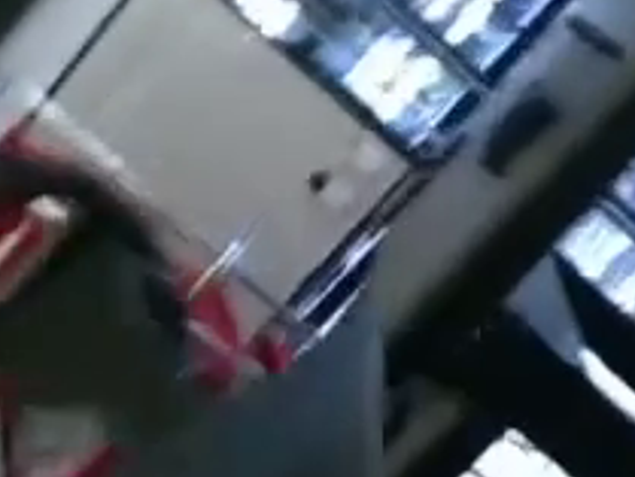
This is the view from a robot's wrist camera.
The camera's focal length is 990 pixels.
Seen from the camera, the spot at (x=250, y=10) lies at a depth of 266.1 centimetres.
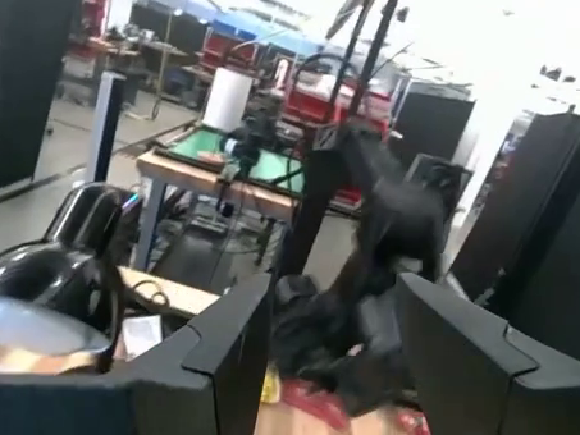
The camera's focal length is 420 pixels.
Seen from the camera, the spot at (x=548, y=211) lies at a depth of 61.6 centimetres.
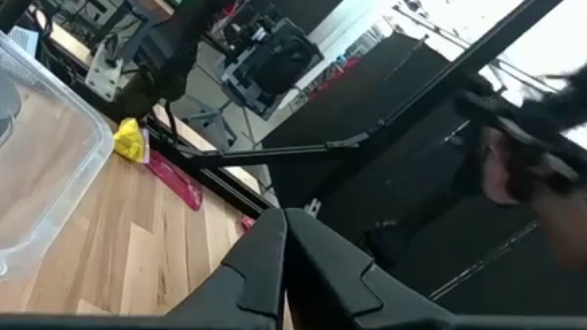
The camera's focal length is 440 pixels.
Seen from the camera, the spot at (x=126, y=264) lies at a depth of 46.3 centimetres.
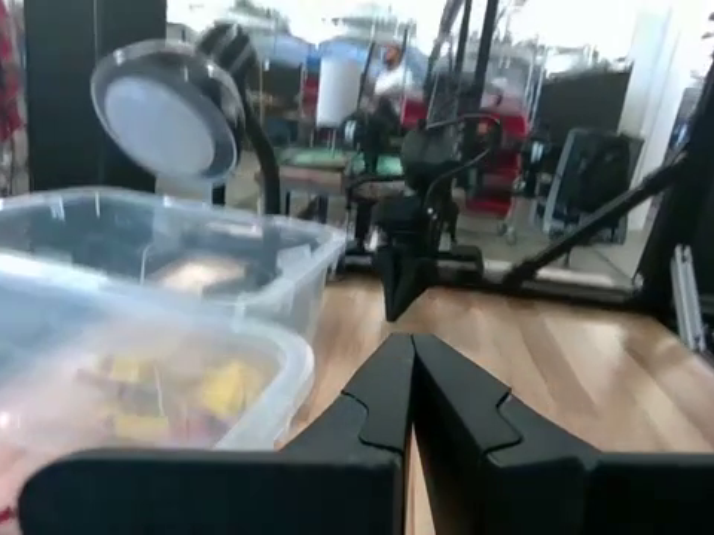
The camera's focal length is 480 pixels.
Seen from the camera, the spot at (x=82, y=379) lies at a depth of 29.7 centimetres.
